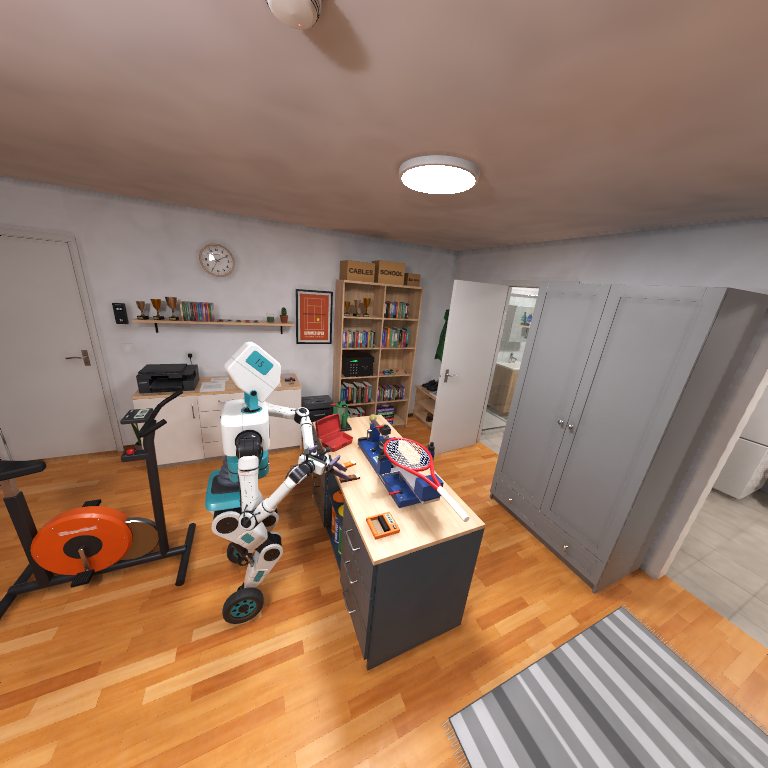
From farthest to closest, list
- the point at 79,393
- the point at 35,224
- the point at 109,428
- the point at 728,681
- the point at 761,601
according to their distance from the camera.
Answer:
the point at 109,428 > the point at 79,393 > the point at 35,224 > the point at 761,601 > the point at 728,681

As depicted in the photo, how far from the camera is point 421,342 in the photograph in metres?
4.127

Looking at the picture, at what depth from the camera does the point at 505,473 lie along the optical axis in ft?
8.590

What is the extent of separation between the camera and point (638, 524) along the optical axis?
1887mm

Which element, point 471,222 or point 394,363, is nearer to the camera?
point 471,222

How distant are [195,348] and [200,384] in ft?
1.350

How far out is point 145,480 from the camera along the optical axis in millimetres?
2658

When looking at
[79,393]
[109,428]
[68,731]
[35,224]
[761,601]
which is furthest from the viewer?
[109,428]

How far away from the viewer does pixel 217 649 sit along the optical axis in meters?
1.515

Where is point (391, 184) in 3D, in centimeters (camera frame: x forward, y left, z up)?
(160.2, -4.2, 110.4)

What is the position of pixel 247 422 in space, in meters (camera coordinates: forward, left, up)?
(1.355, 0.639, -0.180)

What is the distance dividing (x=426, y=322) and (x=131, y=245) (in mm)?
3224

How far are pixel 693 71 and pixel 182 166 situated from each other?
2.126 metres

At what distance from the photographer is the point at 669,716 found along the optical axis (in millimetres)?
1411

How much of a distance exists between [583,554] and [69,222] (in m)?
4.716

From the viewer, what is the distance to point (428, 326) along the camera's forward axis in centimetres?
408.8

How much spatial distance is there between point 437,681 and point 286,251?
357.7 centimetres

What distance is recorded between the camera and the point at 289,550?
2.101 meters

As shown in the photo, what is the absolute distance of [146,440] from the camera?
1656mm

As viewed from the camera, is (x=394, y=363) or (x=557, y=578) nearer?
(x=557, y=578)

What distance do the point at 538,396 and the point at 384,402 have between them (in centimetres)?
196.7

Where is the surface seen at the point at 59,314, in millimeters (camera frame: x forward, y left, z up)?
(2529, 2836, 607)

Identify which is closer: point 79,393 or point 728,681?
point 728,681
